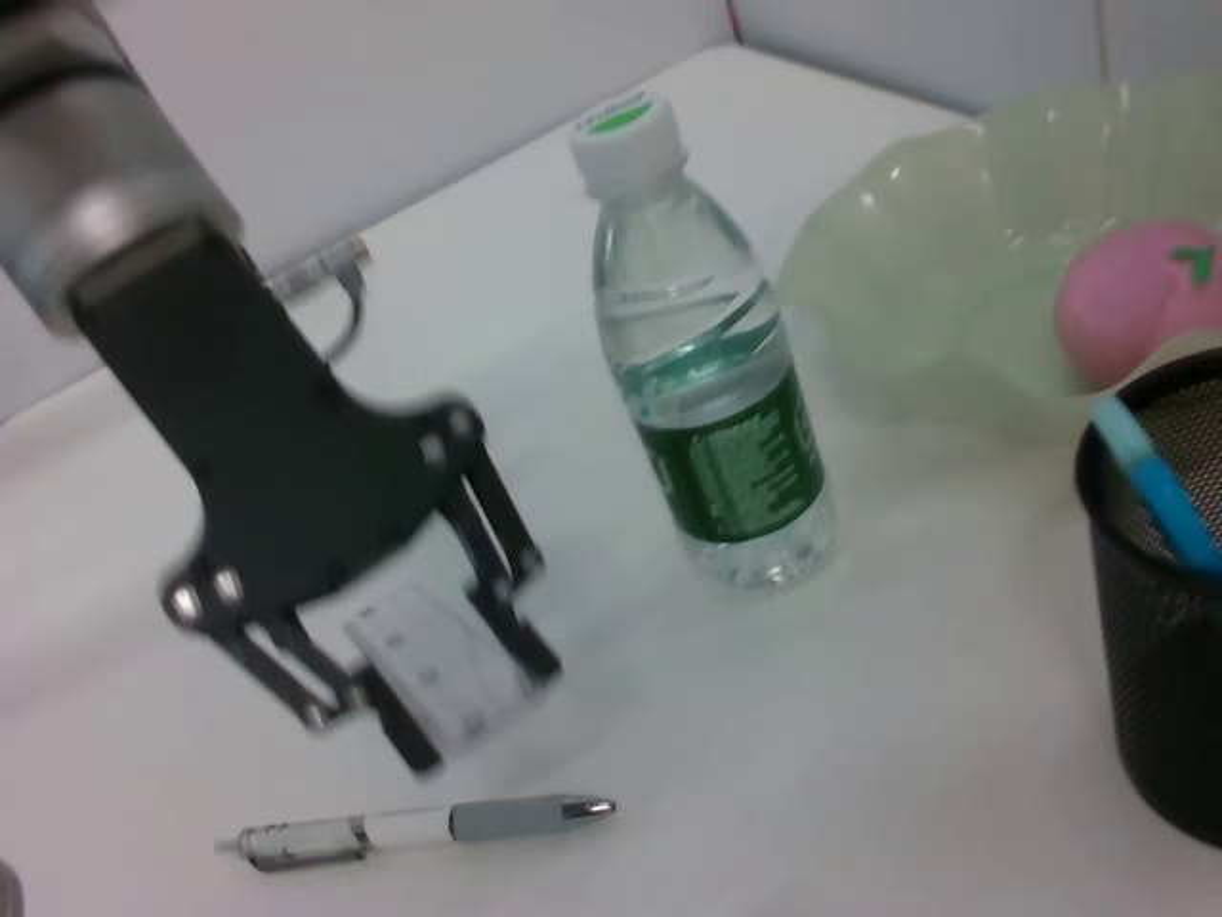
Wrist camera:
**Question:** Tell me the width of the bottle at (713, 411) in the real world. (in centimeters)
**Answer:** 5.8 cm

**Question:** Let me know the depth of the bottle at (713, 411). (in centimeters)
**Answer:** 37.2 cm

